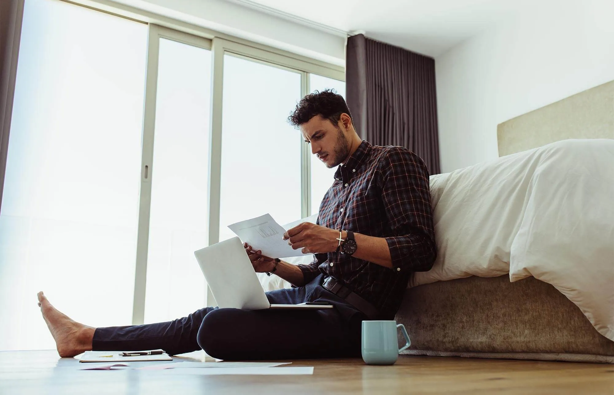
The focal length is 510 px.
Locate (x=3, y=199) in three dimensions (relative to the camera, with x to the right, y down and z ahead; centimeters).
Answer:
(-164, 1, 274)

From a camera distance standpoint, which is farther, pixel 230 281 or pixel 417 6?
pixel 417 6

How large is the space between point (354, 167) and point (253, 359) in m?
0.75

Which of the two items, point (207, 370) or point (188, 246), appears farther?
point (188, 246)

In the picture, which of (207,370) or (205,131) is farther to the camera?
(205,131)

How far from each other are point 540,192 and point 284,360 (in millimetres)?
782

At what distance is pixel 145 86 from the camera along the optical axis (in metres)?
3.27

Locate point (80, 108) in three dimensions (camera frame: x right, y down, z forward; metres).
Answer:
(-1.37, -0.54, 3.07)

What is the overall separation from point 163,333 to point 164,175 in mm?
1804

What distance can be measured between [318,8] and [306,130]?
6.67 feet

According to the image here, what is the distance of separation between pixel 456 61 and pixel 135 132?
258cm

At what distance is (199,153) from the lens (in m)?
3.42

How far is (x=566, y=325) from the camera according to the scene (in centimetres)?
120

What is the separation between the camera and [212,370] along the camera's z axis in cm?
104

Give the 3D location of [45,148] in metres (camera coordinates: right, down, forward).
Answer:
(-1.50, -0.28, 2.91)

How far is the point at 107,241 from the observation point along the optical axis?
3008 millimetres

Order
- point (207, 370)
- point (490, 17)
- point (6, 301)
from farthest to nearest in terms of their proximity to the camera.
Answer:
point (490, 17) > point (6, 301) > point (207, 370)

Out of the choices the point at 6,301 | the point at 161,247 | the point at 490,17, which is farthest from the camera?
the point at 490,17

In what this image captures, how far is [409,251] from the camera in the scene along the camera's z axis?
1.41 meters

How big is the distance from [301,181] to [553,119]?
175cm

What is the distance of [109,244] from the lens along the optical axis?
9.89 ft

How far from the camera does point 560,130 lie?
3.15 metres

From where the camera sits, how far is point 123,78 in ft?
10.6
